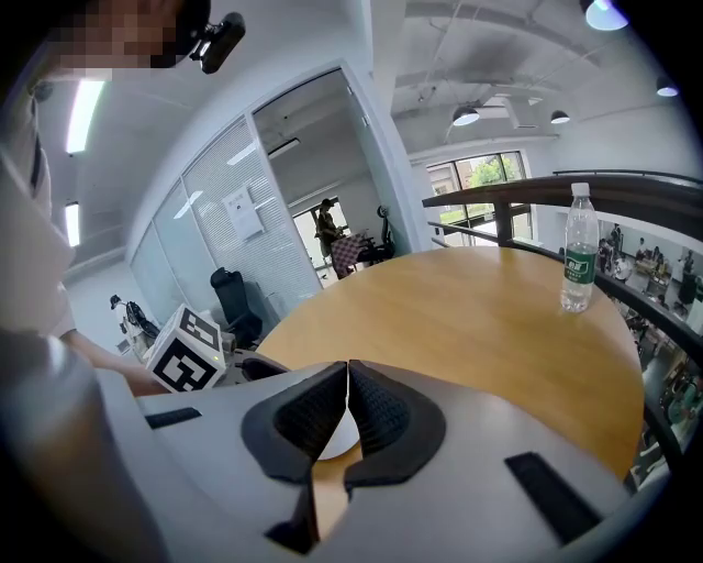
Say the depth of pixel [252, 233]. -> 1.41 metres, roughly.
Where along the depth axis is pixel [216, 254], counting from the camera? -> About 1.54 metres from the camera.
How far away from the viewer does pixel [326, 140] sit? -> Close to 3.17 metres.
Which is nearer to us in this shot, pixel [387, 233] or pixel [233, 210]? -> The nearer one is pixel [233, 210].
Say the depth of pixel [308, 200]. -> Estimated at 3.92 metres.
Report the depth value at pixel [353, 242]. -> Approximately 2.86 metres.
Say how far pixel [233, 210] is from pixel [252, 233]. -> They're about 0.31 metres apart.
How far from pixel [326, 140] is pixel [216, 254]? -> I'd say 3.48 metres.
